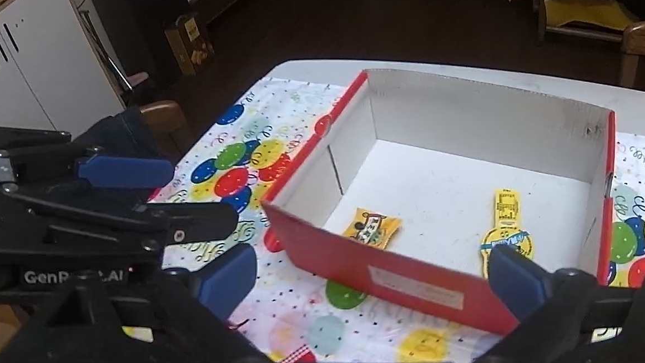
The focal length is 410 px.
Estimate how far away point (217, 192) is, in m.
0.51
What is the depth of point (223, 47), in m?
2.46
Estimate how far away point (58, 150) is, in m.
0.15
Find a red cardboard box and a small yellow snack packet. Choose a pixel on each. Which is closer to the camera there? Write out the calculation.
Red cardboard box: at (422, 149), depth ≈ 50.8 cm
Small yellow snack packet: at (372, 229), depth ≈ 40.6 cm
Depths: 40.6 < 50.8
Answer: small yellow snack packet
